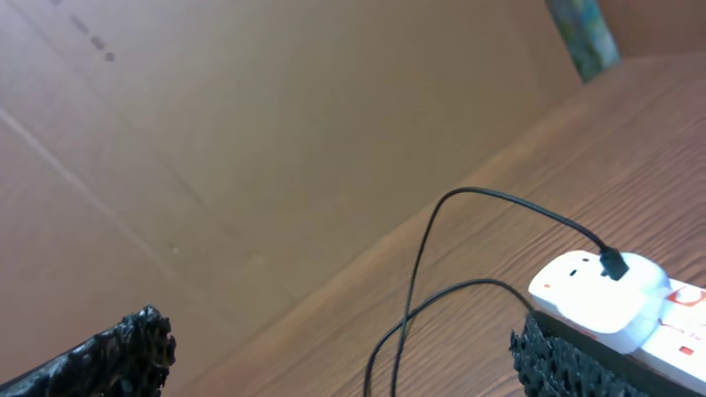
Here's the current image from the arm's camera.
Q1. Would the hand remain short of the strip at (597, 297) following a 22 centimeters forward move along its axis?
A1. No.

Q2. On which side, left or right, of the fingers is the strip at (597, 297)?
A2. Right.

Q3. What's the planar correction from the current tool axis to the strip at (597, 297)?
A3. Right by 17.7 centimeters and down by 10.0 centimeters.

